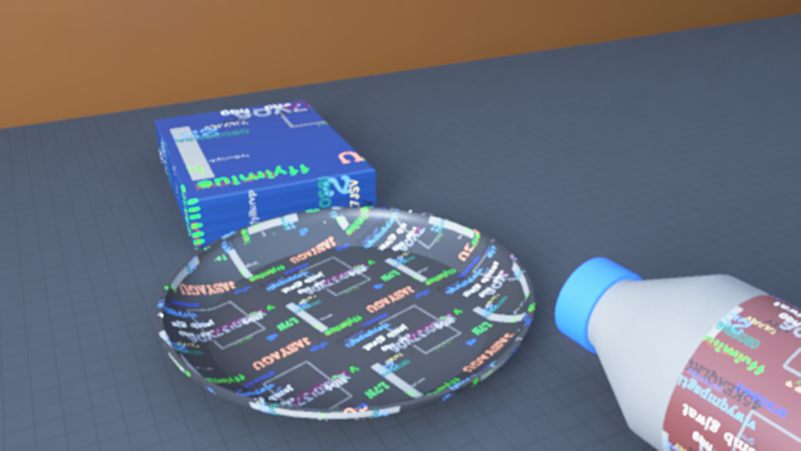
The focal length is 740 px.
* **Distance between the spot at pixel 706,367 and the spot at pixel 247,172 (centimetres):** 24.0
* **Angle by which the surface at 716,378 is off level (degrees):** 52
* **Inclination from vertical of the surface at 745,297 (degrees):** 86
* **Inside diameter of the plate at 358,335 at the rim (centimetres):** 14.0
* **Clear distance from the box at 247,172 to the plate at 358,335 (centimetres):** 1.1
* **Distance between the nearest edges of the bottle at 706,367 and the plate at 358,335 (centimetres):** 1.2
